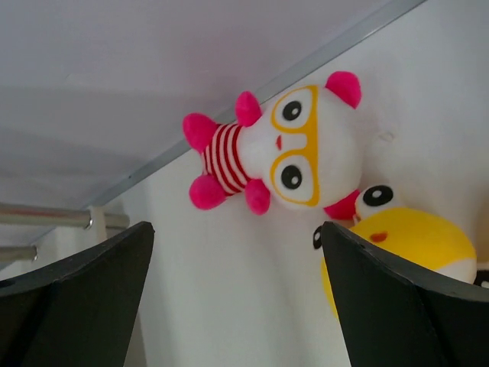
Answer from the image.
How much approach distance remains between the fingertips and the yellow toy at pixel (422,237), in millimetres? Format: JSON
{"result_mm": 25}
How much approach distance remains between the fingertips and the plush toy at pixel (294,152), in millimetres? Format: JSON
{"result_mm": 107}
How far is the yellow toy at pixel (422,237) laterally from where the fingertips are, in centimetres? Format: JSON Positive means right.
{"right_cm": 12.8}
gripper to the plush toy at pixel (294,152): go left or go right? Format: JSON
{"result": "right"}
